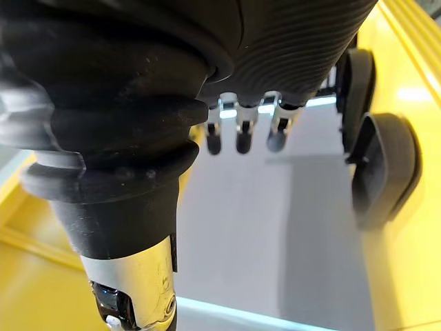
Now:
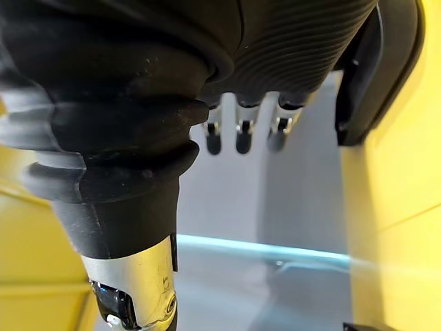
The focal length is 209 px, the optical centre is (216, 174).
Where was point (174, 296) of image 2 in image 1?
on the gripper
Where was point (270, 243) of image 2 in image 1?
[293, 318]
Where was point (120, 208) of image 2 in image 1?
on the gripper
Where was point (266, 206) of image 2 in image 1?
[287, 276]
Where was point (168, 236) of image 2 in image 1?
on the gripper
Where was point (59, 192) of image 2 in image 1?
on the gripper
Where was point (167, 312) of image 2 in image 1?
on the gripper
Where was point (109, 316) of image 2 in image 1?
on the gripper
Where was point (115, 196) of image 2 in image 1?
on the gripper
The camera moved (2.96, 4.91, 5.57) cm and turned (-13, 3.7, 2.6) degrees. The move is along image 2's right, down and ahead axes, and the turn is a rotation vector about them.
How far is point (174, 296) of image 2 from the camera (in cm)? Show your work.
Same point in image 1: it moves with the camera, so can't triangulate
Depth ≈ 10.0 cm
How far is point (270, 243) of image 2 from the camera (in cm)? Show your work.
Same point in image 1: (293, 318)
Lens distortion: small
Corrected for the turn = (293, 318) rotated by (13, -3.7, -2.6) degrees = (275, 252)
Shift in y = 252 − 243 = 9 px, too small to triangulate
Depth ≈ 63.1 cm
